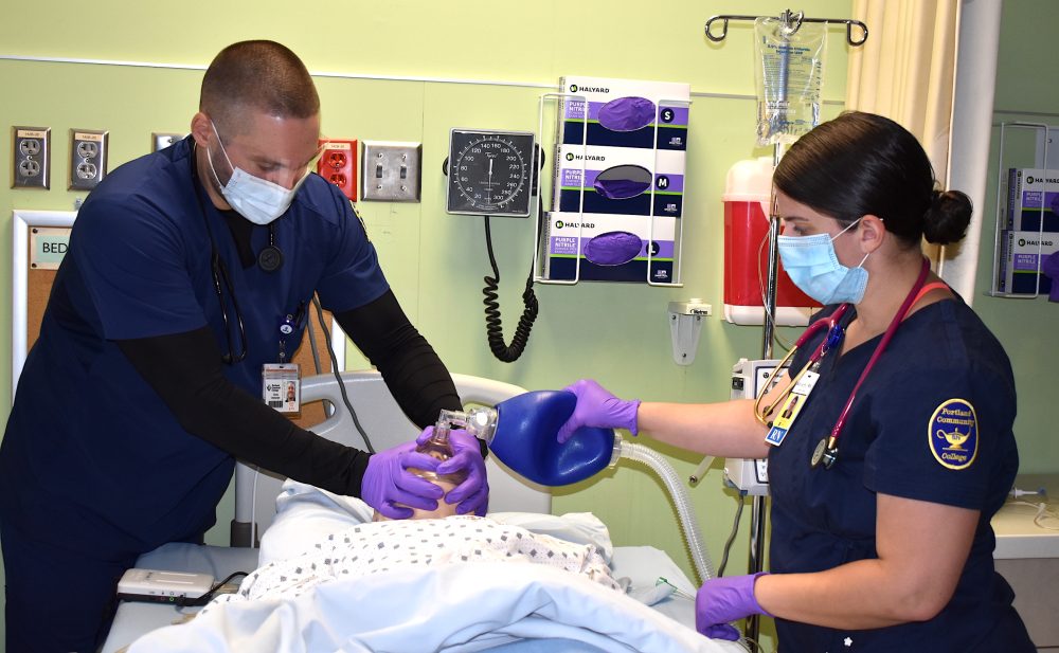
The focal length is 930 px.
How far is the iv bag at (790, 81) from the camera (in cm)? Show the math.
Endpoints: (780, 18), (780, 143)
True size: about 31.3 cm
Apparent size = 143 - 18 = 125 px
Distance = focal length * true size / apparent size = 930 * 31.3 / 125 = 232.9 cm
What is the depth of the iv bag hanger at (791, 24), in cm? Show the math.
Endpoints: (704, 25), (869, 29)
True size: about 40.3 cm
Apparent size = sqrt((869 - 704)^2 + (29 - 25)^2) = 165 px
Distance = focal length * true size / apparent size = 930 * 40.3 / 165 = 227.1 cm
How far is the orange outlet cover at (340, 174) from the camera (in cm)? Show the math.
Endpoints: (353, 139), (353, 202)
True size: about 17.5 cm
Apparent size = 202 - 139 = 63 px
Distance = focal length * true size / apparent size = 930 * 17.5 / 63 = 258.3 cm
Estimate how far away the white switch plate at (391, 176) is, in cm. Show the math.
Endpoints: (360, 172), (421, 172)
True size: about 17.2 cm
Apparent size = 421 - 360 = 61 px
Distance = focal length * true size / apparent size = 930 * 17.2 / 61 = 262.2 cm
